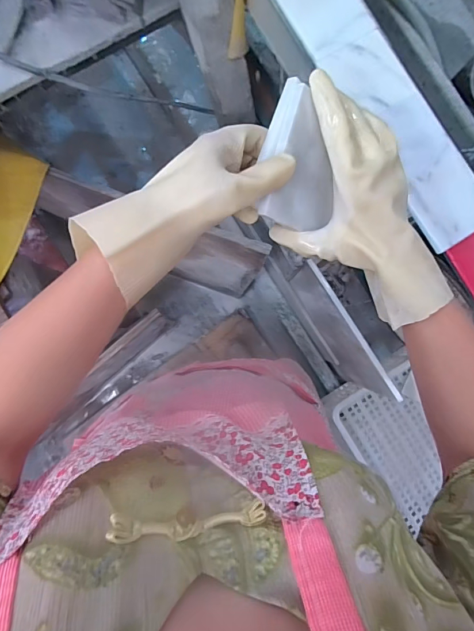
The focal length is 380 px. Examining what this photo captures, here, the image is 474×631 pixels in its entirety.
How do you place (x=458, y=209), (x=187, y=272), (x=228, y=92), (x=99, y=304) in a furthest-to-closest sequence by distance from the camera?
(x=187, y=272), (x=228, y=92), (x=458, y=209), (x=99, y=304)

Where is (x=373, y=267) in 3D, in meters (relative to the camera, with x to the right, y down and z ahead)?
(0.111, -0.039, 0.308)

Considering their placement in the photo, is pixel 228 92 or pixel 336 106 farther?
pixel 228 92

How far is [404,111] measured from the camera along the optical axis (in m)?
0.500

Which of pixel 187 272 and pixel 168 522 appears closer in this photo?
pixel 168 522

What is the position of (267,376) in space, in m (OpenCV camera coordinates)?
(0.037, 0.075, 0.463)

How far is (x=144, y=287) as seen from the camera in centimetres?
28.6

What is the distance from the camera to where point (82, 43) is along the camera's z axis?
56.0 centimetres

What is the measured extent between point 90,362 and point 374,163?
0.864 feet

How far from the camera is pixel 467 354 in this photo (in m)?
0.299

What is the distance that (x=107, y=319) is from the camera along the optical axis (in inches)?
10.62

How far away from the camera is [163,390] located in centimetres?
39.2

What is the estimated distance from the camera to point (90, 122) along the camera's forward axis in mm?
1307

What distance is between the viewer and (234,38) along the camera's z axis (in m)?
0.587

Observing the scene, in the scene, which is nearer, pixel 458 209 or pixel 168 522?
pixel 168 522

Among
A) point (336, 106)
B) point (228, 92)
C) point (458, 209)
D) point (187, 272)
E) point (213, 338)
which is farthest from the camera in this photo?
point (213, 338)

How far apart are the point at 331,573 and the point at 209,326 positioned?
106.7 cm

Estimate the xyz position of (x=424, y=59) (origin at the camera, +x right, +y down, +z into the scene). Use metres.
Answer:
(0.568, -0.777, 1.147)

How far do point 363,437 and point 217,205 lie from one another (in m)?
0.929

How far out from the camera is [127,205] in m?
0.253

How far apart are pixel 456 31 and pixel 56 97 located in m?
1.438

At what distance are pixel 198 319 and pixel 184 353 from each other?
120 mm

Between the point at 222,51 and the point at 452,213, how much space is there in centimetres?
42.6
